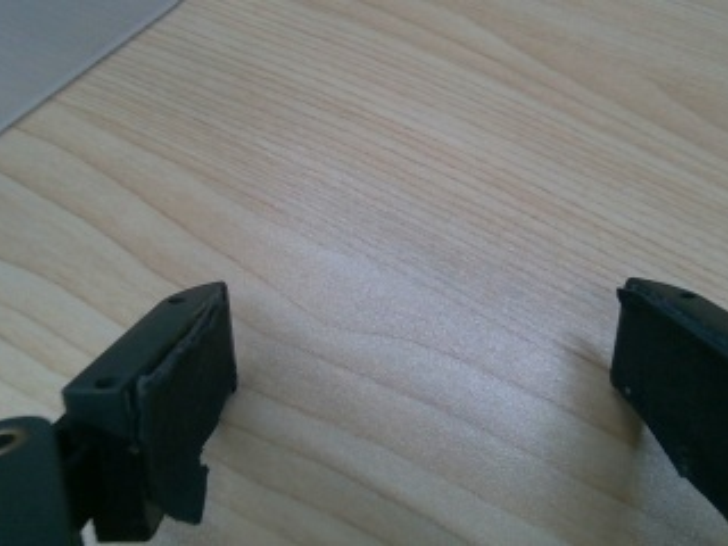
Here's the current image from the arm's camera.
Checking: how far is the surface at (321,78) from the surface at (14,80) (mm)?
91 mm
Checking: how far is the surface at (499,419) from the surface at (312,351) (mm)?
41 mm
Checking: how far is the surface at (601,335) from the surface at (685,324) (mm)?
37 mm
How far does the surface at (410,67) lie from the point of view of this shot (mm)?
148 mm
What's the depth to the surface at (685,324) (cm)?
6.9 cm
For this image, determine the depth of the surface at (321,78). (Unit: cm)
14.6 cm
